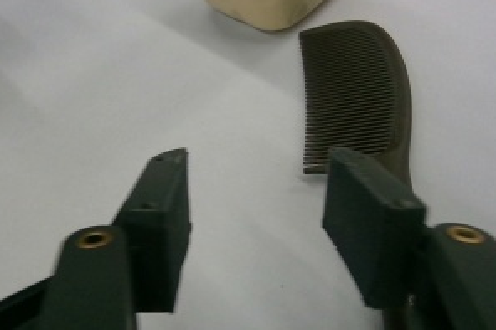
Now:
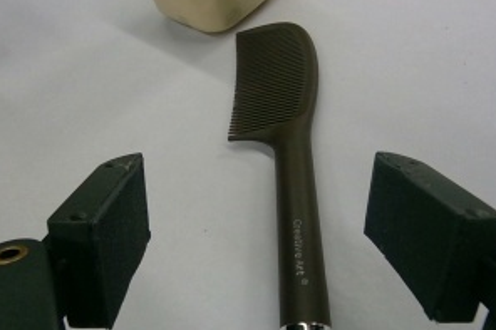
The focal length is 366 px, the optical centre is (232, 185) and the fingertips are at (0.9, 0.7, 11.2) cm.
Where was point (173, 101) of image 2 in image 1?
[229, 115]
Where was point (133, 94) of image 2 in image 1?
[180, 104]
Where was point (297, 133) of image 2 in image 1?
[394, 170]
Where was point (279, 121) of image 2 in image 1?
[368, 152]
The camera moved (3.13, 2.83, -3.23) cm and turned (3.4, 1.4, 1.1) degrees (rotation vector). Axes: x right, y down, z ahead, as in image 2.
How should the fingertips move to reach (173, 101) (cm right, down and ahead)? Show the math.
In image 1: (229, 115)
Lens distortion: small
With the camera's turn undone = (229, 115) rotated by (-3.4, -1.4, -1.1) degrees = (219, 137)
Disparity in x = 219 − 173 = 46 px
Pixels from centre = 219 − 232 = -13 px
Depth = (focal length × move right − pixels from centre × move ahead) / disparity = (366 × 3.13 − (-13) × (-3.23)) / 46 = (1145.58 − 41.99) / 46 = 1103.59 / 46 = 24.0 cm
Right of the camera = (x − centre x) × depth / focal length = (173 − 232) × 24.0 / 366 = -3.9 cm
Down from the camera = (y − centre y) × depth / focal length = (101 − 185) × 24.0 / 366 = -5.5 cm
From the fingertips = (right, down, depth) − fingertips = (-3.9, -5.5, 24.0) − (0.9, 0.7, 11.2) = (-4.8, -6.2, 12.8) cm
Between the fingers? no
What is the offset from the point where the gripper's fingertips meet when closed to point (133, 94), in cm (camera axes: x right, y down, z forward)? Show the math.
In image 1: (180, 104)
Lens distortion: small
With the camera's turn undone = (180, 104) rotated by (-3.4, -1.4, -1.1) degrees = (170, 127)
Disparity in x = 170 − 133 = 37 px
Pixels from centre = 170 − 232 = -62 px
Depth = (focal length × move right − pixels from centre × move ahead) / disparity = (366 × 3.13 − (-62) × (-3.23)) / 37 = (1145.58 − 200.26) / 37 = 945.32 / 37 = 25.5 cm
Right of the camera = (x − centre x) × depth / focal length = (133 − 232) × 25.5 / 366 = -6.9 cm
Down from the camera = (y − centre y) × depth / focal length = (94 − 185) × 25.5 / 366 = -6.3 cm
From the fingertips = (right, down, depth) − fingertips = (-6.9, -6.3, 25.5) − (0.9, 0.7, 11.2) = (-7.8, -7.0, 14.3) cm
Between the fingers? no
